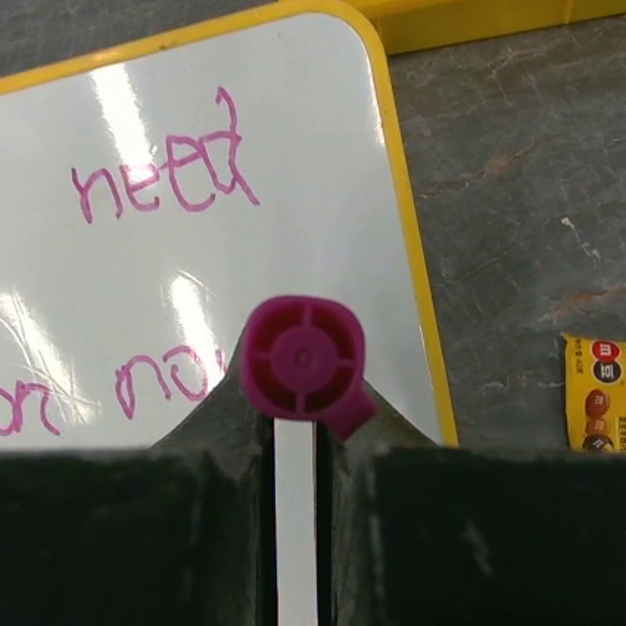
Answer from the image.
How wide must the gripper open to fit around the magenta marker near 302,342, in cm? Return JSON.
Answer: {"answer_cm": 1.5}
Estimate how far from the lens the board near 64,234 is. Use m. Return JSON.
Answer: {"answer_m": 0.223}
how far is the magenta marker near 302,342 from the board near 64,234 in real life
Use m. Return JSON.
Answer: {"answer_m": 0.179}
